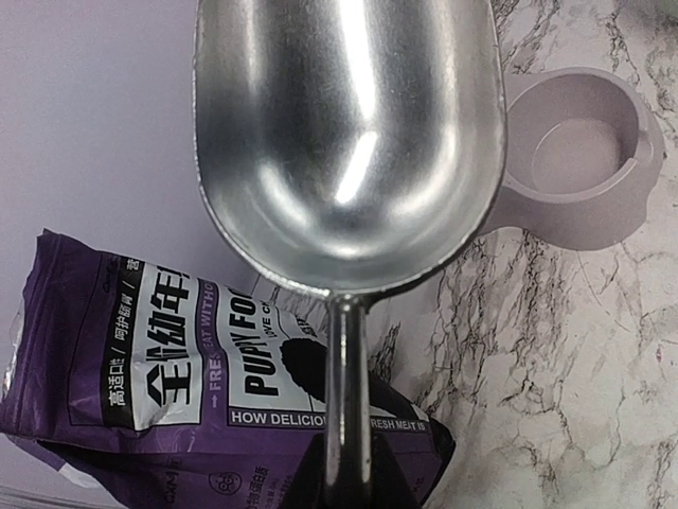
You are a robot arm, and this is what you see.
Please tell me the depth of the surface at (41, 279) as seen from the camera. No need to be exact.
14 centimeters
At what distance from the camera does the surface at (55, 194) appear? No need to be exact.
41 centimeters
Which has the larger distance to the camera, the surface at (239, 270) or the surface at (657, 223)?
The surface at (239, 270)
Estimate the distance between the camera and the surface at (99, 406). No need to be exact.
14 centimeters
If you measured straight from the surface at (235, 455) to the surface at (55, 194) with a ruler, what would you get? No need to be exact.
49 centimeters
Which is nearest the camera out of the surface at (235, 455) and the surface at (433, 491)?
The surface at (235, 455)
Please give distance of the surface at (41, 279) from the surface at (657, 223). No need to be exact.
40 centimeters
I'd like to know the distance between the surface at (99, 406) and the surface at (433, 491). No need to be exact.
26 centimeters
